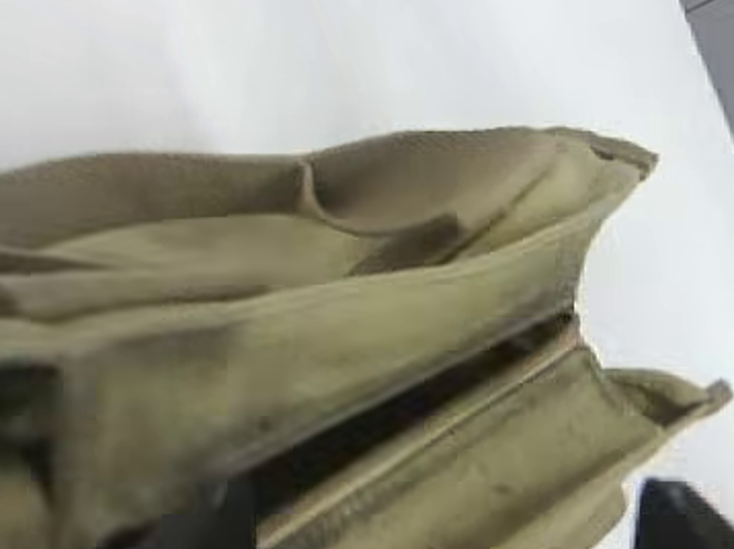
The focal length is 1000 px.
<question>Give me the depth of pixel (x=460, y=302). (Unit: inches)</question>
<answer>About 7.9 inches from the camera.</answer>
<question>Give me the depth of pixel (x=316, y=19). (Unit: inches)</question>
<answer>About 14.7 inches from the camera.</answer>
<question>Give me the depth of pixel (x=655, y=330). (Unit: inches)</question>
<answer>About 20.7 inches from the camera.</answer>
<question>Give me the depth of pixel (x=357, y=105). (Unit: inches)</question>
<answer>About 15.1 inches from the camera.</answer>
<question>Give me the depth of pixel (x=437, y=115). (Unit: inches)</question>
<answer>About 16.5 inches from the camera.</answer>
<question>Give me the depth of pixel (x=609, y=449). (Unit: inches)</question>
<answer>About 9.4 inches from the camera.</answer>
